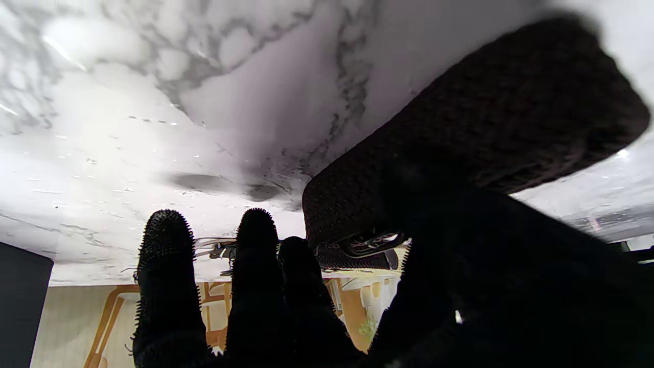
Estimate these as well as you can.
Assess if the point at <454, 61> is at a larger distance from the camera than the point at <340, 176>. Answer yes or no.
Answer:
No
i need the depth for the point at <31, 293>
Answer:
214 millimetres
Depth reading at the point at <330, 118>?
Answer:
101 millimetres
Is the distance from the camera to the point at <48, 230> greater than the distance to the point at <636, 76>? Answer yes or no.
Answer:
Yes
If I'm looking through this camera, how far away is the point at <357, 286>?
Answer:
1102 millimetres
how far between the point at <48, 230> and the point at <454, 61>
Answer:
239 millimetres
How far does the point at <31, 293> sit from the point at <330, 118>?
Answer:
278 millimetres
